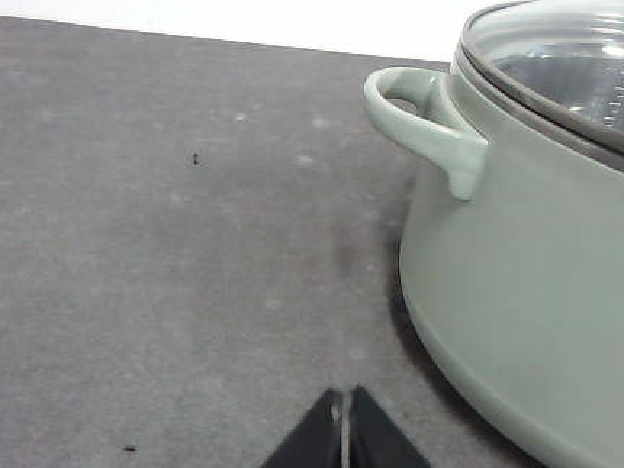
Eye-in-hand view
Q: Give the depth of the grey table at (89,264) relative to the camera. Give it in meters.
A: 0.351 m.
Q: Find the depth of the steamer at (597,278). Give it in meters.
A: 0.198 m.
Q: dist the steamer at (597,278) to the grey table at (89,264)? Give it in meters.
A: 0.254 m.
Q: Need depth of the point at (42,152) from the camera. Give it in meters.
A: 0.452 m.
